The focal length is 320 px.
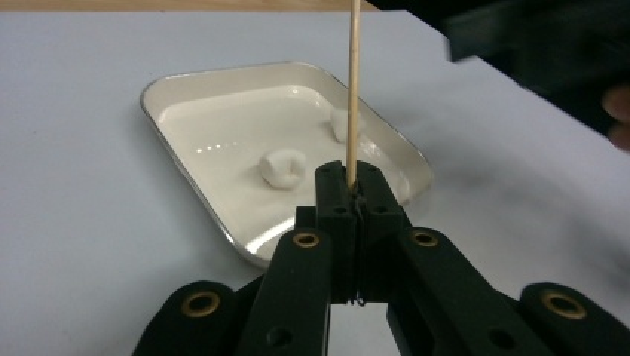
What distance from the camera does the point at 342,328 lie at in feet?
0.482

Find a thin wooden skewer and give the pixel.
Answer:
[352, 89]

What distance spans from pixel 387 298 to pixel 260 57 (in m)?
0.265

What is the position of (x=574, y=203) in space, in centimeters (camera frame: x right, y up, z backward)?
(22.6, -2.2, -27.8)

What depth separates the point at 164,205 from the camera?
16.4 cm

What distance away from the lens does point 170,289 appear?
13.7cm

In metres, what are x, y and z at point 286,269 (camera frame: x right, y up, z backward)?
(-0.006, -0.018, -0.062)

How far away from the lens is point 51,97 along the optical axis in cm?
19.1

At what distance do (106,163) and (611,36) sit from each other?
0.852 feet

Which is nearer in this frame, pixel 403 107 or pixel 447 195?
pixel 447 195

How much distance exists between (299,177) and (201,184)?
0.057 metres

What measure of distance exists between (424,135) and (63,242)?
257 mm

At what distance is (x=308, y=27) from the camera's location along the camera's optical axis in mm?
370

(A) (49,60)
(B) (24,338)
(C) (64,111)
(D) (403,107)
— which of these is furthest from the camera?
(D) (403,107)

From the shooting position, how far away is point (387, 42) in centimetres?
40.7

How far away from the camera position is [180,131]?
0.657 ft

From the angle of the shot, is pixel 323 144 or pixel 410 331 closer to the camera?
pixel 410 331

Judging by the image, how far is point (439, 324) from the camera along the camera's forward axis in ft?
0.171
